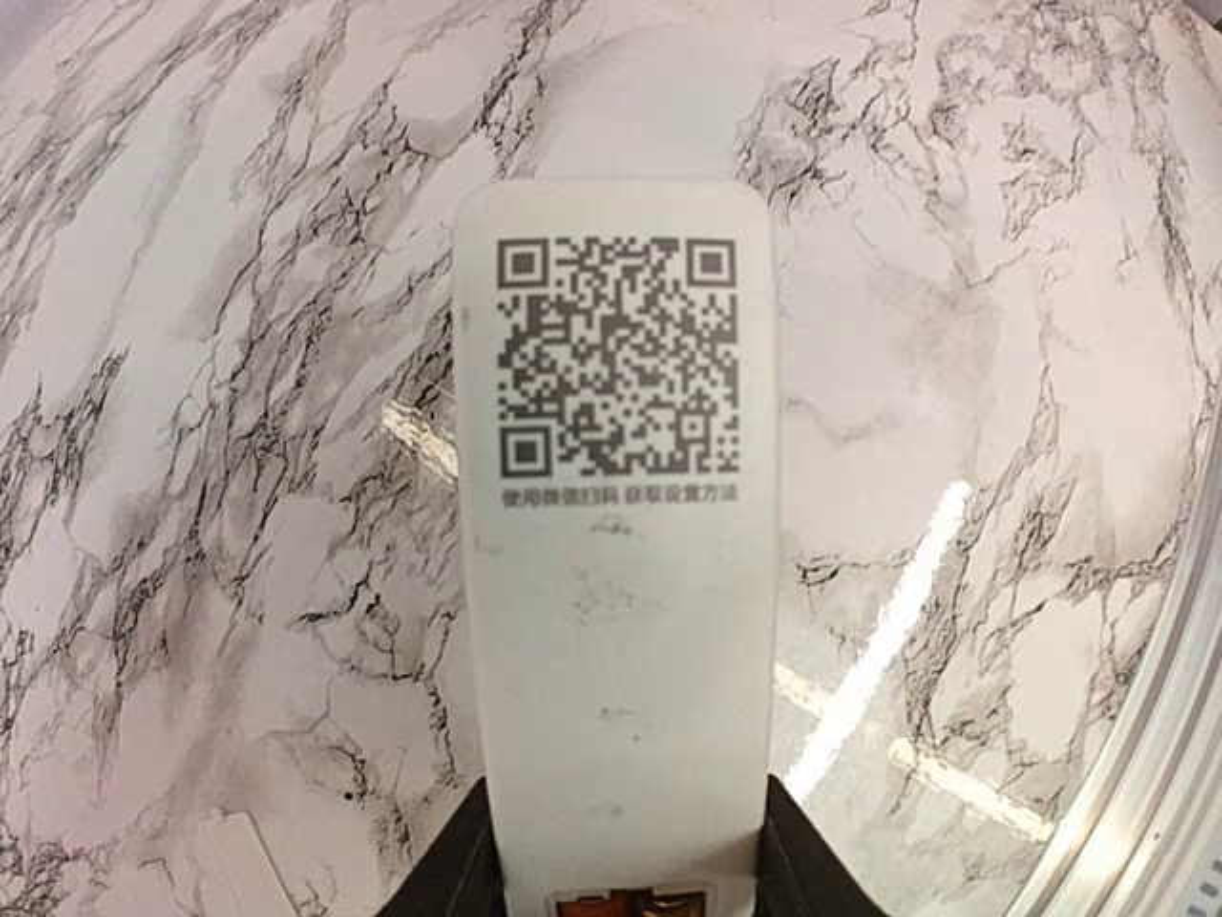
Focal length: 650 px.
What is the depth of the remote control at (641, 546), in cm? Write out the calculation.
Actual size ≈ 3.4 cm
Edge pixels: (465, 548), (778, 545)
Apparent size = √((778 - 465)² + (548 - 545)²) = 313 px
Distance = focal length × actual size / apparent size = 650 × 3.4 / 313 = 7.1 cm
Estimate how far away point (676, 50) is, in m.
0.218
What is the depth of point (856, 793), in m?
0.168
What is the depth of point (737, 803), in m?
0.073
